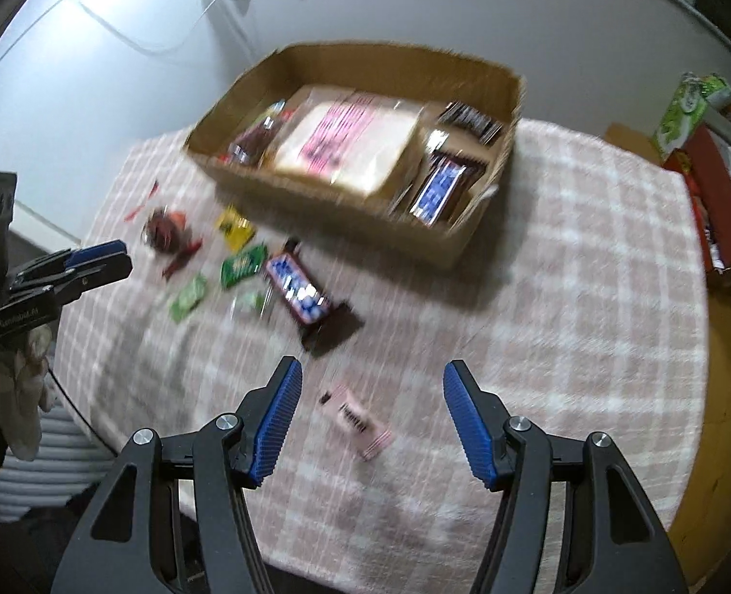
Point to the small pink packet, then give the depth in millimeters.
x=356, y=418, 172 millimeters

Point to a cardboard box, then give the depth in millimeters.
x=339, y=209, 161 millimeters

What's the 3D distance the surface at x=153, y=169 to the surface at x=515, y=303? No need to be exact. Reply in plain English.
Somewhere around 465 millimeters.

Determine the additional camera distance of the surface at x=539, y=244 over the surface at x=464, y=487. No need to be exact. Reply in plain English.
Roughly 36 millimeters.

